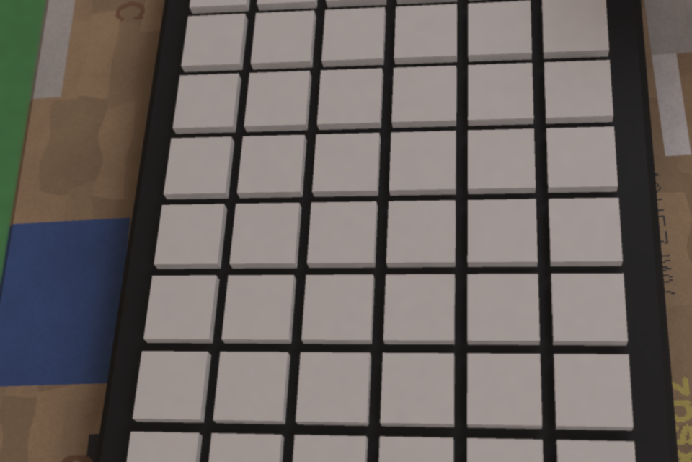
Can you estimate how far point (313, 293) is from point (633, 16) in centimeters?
10.9 centimeters
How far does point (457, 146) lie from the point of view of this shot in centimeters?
25.0 centimeters
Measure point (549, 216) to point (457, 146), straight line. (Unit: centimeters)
3.0 centimeters
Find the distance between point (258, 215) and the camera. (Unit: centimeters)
24.7 centimeters
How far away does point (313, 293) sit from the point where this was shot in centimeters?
23.6 centimeters
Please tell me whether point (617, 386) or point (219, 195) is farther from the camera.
point (219, 195)
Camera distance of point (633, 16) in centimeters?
25.8 centimeters
